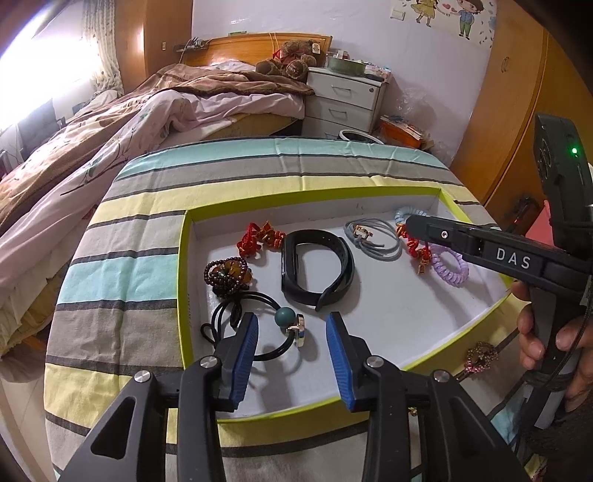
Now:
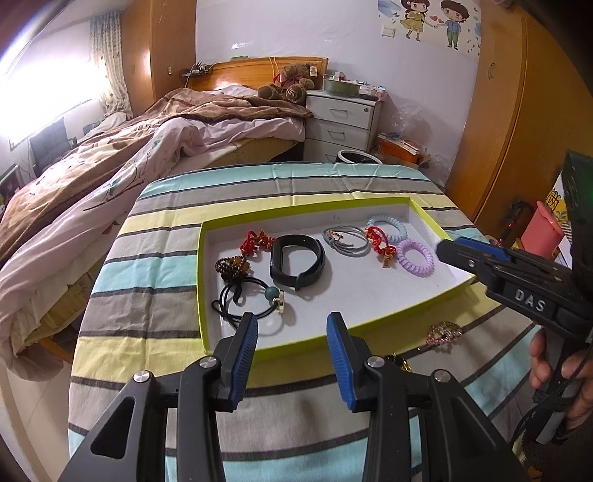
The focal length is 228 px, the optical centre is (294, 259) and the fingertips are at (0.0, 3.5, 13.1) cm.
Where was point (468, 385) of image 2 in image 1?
[497, 413]
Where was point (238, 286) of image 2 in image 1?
[237, 304]
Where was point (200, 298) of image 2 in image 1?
[183, 316]
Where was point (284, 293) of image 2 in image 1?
[304, 320]
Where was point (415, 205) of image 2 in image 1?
[446, 198]
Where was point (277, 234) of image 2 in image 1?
[286, 227]
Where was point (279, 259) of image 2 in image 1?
[293, 265]
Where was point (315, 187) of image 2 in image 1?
[327, 167]
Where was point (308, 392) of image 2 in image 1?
[324, 452]
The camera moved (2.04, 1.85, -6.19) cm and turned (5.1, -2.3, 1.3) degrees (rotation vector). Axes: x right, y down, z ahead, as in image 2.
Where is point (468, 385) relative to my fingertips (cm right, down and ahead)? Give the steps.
Match in image 1: (497, 413)
Lens distortion: too large to triangulate
Depth ≈ 14.1 cm
Right of the camera ≈ 16.3 cm
Down from the camera ≈ 11.8 cm
Offset = (right, down, depth) - fingertips = (16.3, 11.8, 14.1) - (0.0, 3.5, 13.1) = (16.3, 8.3, 1.0) cm
If I closed now, would that point be between the fingertips? no
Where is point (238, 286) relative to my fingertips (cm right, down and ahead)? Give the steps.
Match in image 1: (237, 304)
Lens distortion: small
Corrected for the turn = (237, 304) rotated by (-5.1, 2.3, -1.3) degrees = (247, 326)
Disparity in y = 326 - 286 = 40 px
Pixels from centre = 326 - 259 = 67 px
Depth = (focal length × move down - pixels from centre × move ahead) / disparity = (228 × 1.85 - 67 × (-6.19)) / 40 = (421.8 - (-414.73)) / 40 = 836.53 / 40 = 20.9 cm
Right of the camera = (x - centre x) × depth / focal length = (238 - 294) × 20.9 / 228 = -5.1 cm
Down from the camera = (y - centre y) × depth / focal length = (286 - 259) × 20.9 / 228 = 2.5 cm
Offset = (right, down, depth) - fingertips = (-5.1, 2.5, 20.9) - (0.0, 3.5, 13.1) = (-5.1, -1.0, 7.8) cm
If I closed now, would that point be between the fingertips? no
